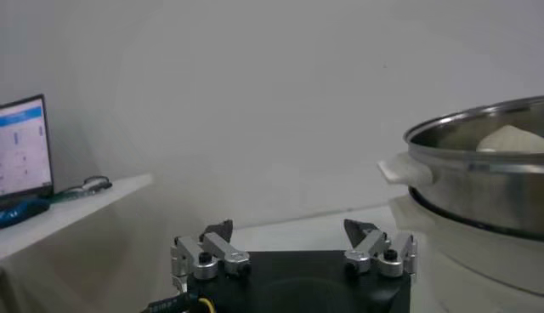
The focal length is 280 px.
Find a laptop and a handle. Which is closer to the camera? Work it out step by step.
Laptop: pixel (25, 153), depth ≈ 69.9 cm
Handle: pixel (403, 171), depth ≈ 30.8 cm
Comparison: 30.8 < 69.9
Closer: handle
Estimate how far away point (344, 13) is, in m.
0.608
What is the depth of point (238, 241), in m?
0.672
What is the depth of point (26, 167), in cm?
69.5
